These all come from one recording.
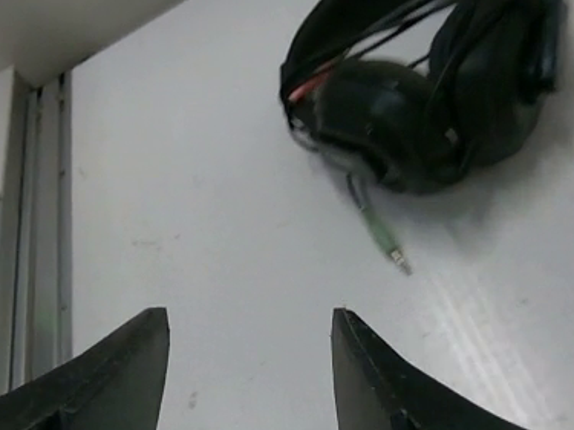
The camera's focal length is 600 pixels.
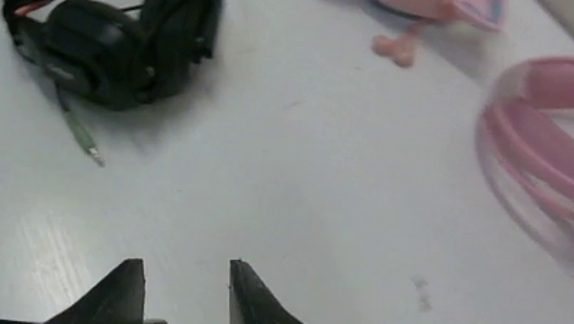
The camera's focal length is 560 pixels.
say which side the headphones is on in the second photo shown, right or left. left
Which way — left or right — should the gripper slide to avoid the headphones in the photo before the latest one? left
